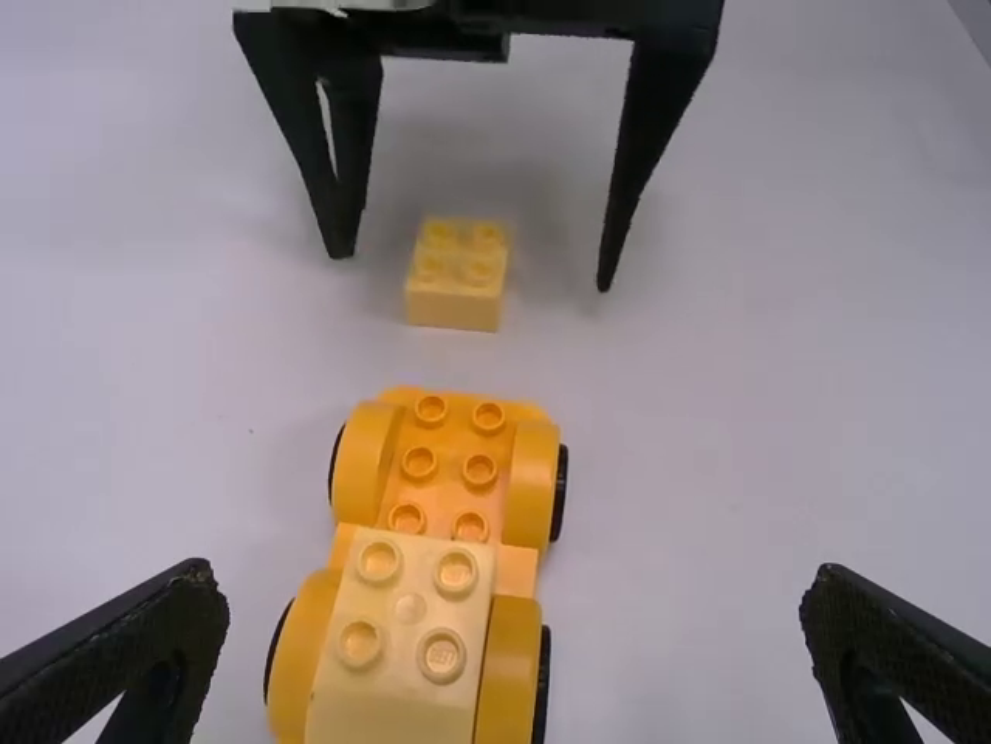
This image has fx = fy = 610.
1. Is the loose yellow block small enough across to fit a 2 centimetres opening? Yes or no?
No
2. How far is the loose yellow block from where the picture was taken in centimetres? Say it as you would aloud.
Twenty centimetres
